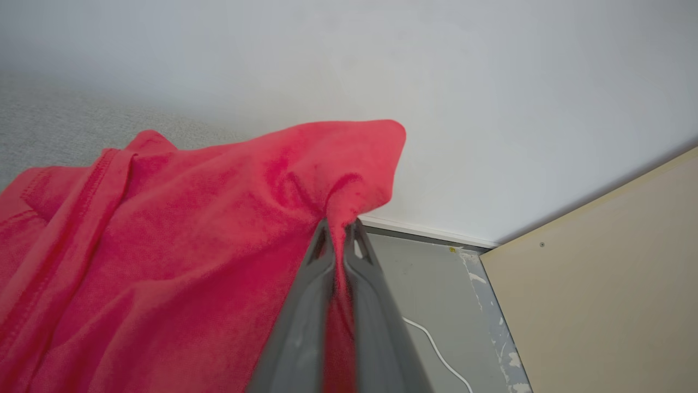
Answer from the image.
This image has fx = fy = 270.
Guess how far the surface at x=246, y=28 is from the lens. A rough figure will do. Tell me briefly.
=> About 11 inches.
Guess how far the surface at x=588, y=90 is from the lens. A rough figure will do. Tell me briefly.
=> About 16 inches.
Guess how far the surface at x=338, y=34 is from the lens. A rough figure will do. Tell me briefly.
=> About 12 inches.
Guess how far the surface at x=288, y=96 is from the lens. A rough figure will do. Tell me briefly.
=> About 14 inches.
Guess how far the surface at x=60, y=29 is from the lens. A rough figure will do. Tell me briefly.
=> About 10 inches.
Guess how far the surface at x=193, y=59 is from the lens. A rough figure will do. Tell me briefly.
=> About 12 inches.
